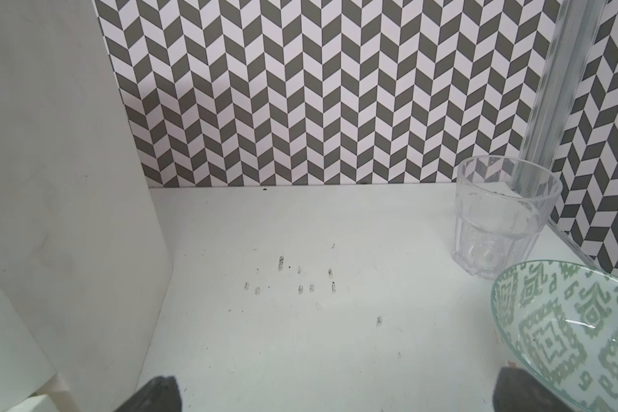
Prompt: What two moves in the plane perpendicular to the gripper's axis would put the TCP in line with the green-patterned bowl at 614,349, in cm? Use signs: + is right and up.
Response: (20.2, -9.9)

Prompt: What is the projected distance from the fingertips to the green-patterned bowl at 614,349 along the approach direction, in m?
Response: 0.094

